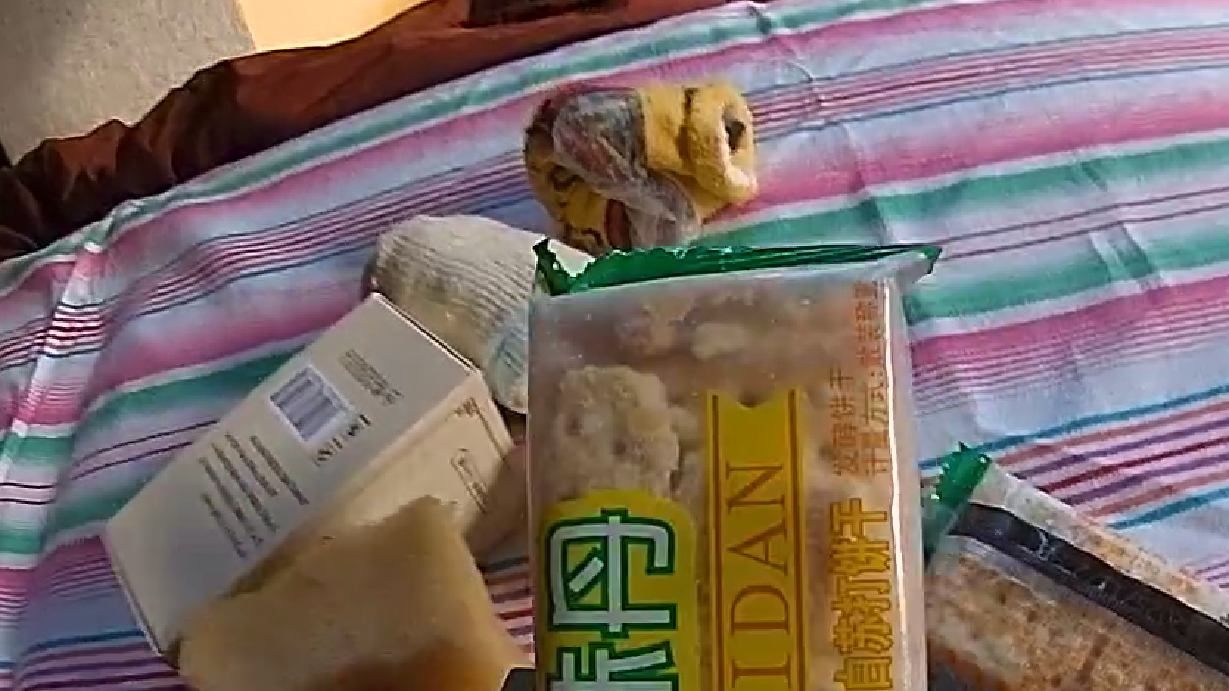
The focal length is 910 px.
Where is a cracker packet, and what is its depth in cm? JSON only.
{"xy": [718, 435], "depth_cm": 10.6}
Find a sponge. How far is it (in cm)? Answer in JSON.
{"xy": [366, 641], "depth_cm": 14.9}
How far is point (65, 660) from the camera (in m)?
0.224
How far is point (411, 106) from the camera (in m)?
0.372
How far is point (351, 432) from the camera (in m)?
0.193
